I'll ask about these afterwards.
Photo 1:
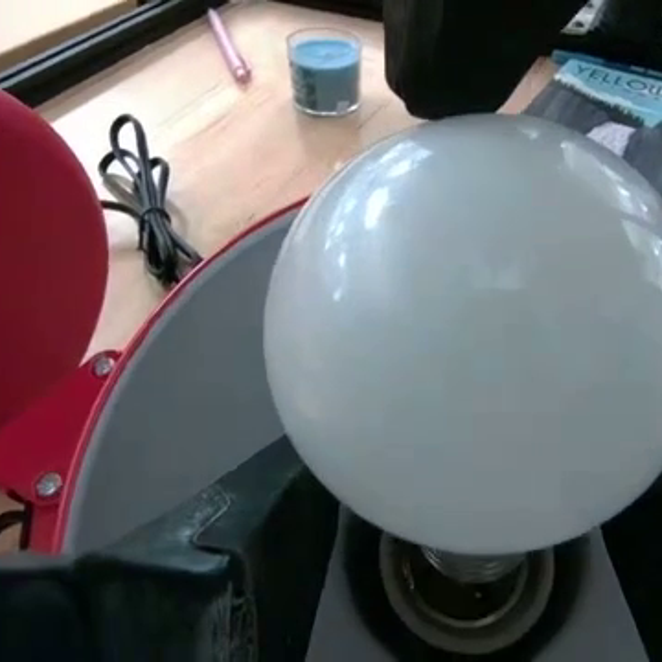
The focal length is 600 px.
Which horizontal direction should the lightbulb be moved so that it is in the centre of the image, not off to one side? left
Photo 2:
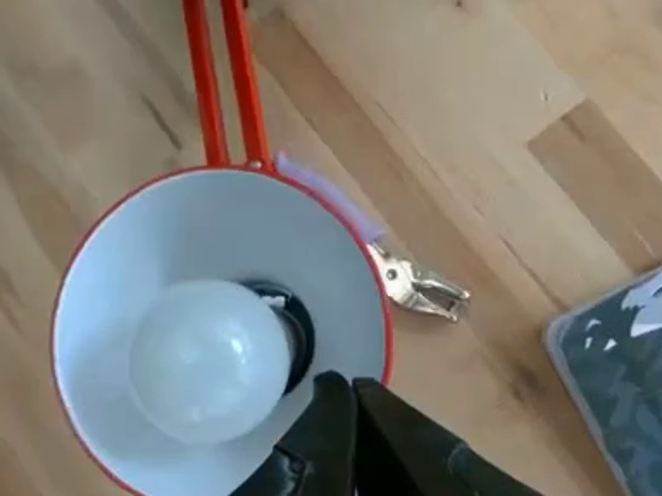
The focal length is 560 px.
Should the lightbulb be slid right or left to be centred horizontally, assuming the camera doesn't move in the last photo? right
